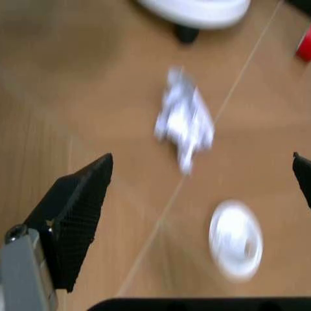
What's the straight distance from the crumpled white paper at 183,124 over to the small white round disc at 235,240?
18.1 cm
Does a 5 cm opening suffice to grasp the small white round disc at 235,240 across its width? (yes/no)
No
depth from camera for the crumpled white paper at 183,124
37.5 cm
